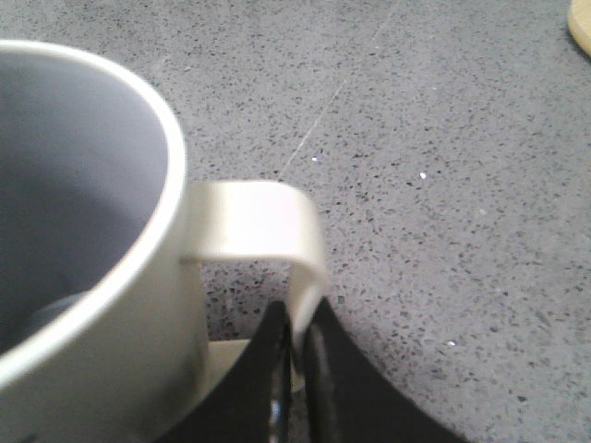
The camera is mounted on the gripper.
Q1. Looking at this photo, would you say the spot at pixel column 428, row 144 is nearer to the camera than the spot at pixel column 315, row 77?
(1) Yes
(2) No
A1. (1)

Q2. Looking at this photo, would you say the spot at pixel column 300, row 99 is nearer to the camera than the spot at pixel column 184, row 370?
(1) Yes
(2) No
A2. (2)

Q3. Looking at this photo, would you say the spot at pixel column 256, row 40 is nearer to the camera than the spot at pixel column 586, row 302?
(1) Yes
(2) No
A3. (2)

